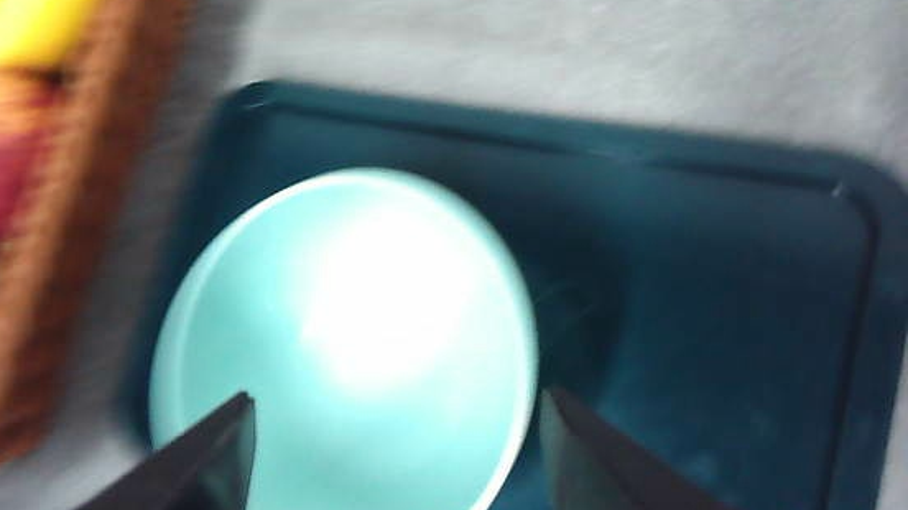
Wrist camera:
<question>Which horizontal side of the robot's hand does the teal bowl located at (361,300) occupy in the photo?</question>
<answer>left</answer>
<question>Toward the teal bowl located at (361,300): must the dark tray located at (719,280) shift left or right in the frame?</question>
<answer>left</answer>
